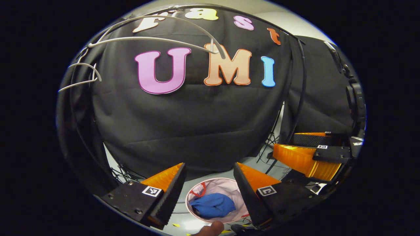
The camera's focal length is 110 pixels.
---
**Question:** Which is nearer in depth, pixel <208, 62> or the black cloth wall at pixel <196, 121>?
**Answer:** Pixel <208, 62>

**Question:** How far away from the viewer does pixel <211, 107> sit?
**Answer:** 57 cm

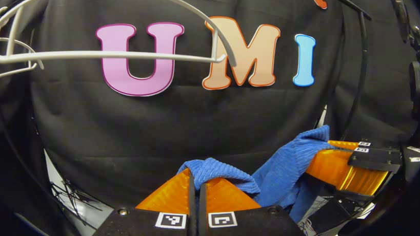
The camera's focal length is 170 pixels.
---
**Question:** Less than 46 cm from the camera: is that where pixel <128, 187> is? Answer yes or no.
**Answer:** No

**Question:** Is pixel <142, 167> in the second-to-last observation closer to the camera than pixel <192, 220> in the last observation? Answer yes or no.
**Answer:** No

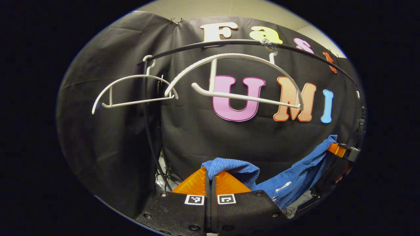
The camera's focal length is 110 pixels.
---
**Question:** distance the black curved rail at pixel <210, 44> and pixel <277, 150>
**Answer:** 70 cm

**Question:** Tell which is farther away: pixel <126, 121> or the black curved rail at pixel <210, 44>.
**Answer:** Pixel <126, 121>

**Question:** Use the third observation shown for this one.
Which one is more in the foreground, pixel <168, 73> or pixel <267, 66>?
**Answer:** Pixel <267, 66>

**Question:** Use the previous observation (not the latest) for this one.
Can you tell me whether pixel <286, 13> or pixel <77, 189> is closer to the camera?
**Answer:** Pixel <286, 13>

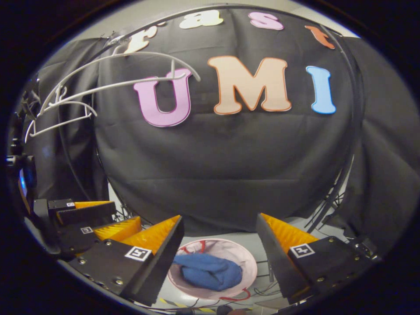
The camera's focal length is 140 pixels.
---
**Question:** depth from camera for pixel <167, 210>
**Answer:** 78 cm

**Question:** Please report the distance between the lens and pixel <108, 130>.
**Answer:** 61 cm

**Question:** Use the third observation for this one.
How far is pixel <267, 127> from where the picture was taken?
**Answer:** 53 cm

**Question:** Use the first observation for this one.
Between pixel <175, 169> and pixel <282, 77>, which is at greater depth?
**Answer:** Pixel <282, 77>

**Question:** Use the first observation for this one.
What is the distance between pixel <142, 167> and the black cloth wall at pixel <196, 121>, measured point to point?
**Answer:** 60 cm

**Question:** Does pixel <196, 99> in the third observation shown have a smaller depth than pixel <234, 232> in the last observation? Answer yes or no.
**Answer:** Yes

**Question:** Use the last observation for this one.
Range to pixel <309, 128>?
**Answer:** 53 cm

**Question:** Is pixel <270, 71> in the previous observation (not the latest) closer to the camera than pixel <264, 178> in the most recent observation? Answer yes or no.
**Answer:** Yes

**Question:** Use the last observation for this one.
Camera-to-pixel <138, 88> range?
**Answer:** 54 cm

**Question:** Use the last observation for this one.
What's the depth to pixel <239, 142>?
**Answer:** 60 cm

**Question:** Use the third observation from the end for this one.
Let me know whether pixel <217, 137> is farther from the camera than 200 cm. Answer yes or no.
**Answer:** No

